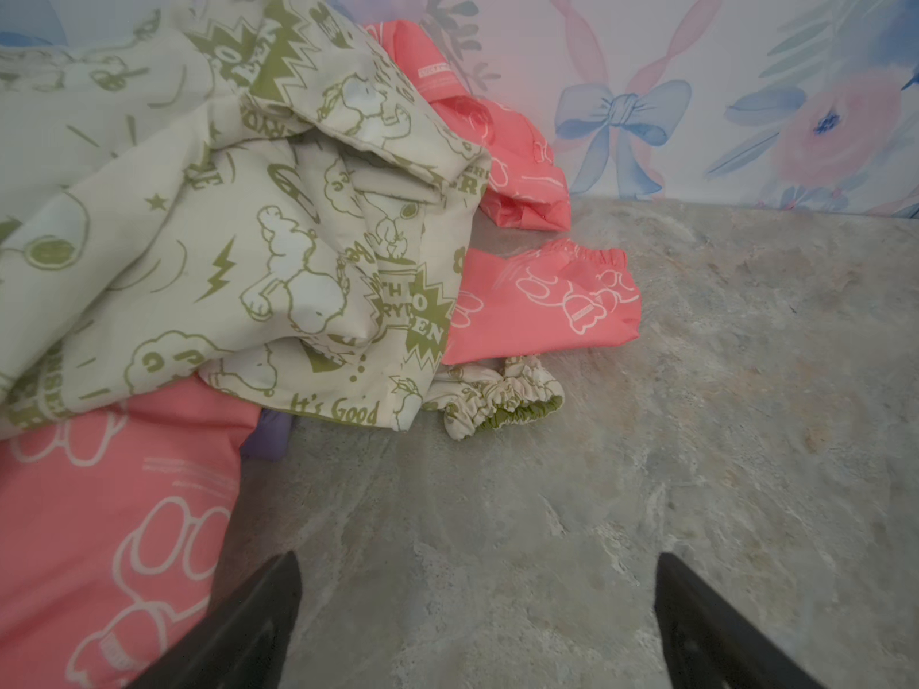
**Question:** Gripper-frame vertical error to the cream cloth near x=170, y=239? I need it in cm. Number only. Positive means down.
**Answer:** -5.6

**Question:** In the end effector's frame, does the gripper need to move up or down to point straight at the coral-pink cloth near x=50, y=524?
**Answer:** down

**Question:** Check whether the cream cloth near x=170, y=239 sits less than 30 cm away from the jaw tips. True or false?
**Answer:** True

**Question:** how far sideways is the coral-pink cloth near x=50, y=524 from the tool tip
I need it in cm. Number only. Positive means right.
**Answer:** -14.9

